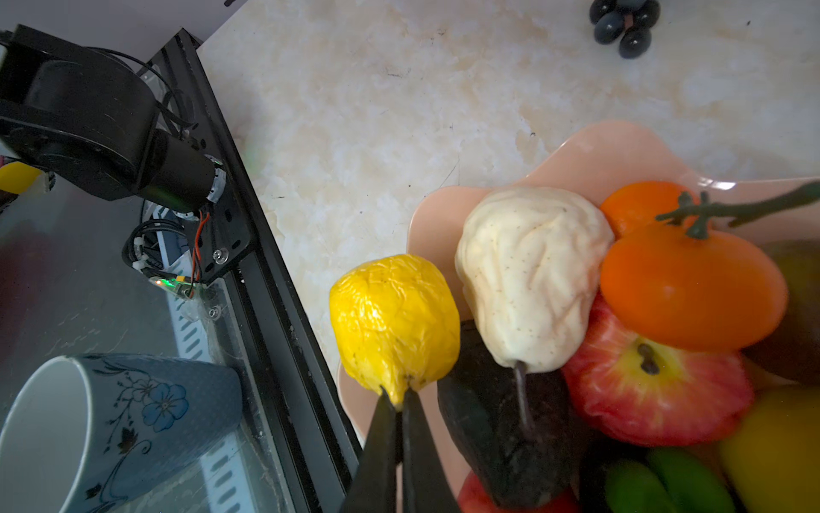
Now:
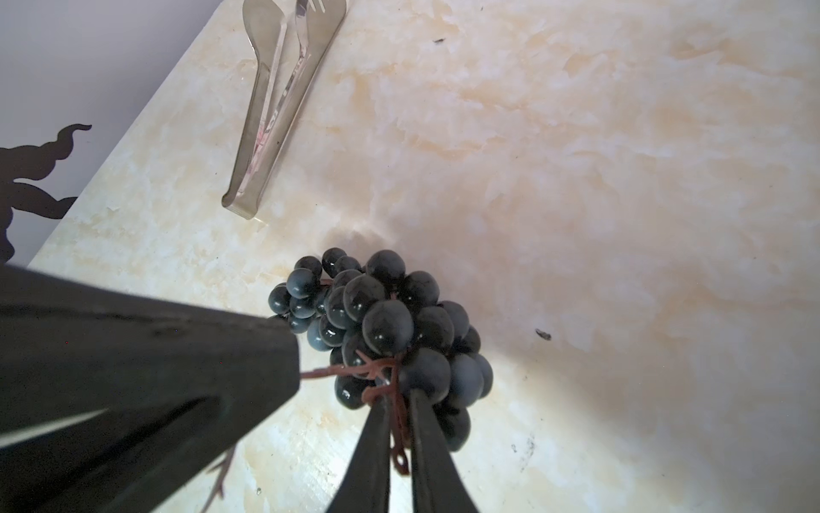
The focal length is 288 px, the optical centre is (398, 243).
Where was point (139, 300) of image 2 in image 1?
moved
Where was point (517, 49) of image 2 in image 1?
out of view
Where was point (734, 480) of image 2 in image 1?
out of view
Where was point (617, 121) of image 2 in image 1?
out of view
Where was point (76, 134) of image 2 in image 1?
out of view
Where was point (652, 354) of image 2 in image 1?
out of view
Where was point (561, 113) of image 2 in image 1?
out of view
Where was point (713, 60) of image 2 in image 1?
out of view
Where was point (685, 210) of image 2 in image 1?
out of view
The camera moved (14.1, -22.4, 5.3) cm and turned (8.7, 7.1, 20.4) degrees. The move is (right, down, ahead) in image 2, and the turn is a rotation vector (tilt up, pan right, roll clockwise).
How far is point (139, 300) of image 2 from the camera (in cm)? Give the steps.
In image 1: it moved, so can't triangulate
Depth ≈ 5.4 cm
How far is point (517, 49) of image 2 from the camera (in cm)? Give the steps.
In image 1: out of view, so can't triangulate
Depth ≈ 22.8 cm
